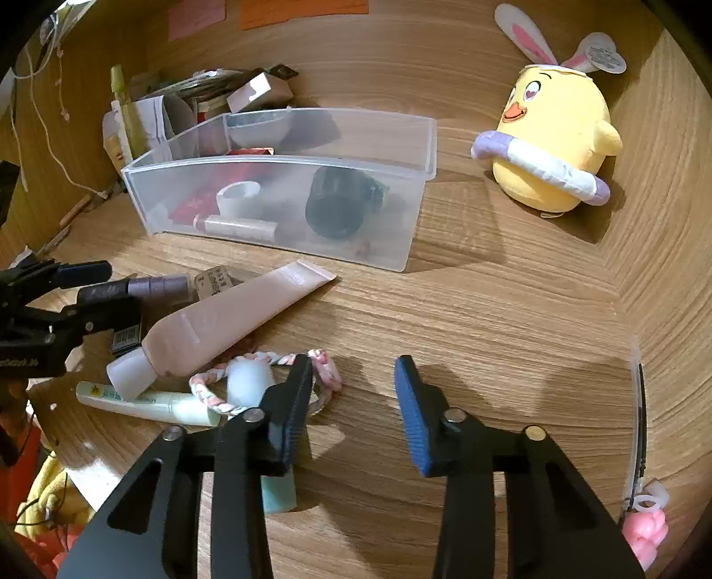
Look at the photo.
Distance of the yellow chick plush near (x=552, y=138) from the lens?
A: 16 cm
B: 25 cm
A
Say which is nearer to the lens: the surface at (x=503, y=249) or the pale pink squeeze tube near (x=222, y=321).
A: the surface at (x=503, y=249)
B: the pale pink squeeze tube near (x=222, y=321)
B
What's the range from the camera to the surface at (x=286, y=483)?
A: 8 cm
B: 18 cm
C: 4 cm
A
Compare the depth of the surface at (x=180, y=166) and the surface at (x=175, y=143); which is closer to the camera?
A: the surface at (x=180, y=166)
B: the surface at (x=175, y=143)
A
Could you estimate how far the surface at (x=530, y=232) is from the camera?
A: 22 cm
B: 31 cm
A
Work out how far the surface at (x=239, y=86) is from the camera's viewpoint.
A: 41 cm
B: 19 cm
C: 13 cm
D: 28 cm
D
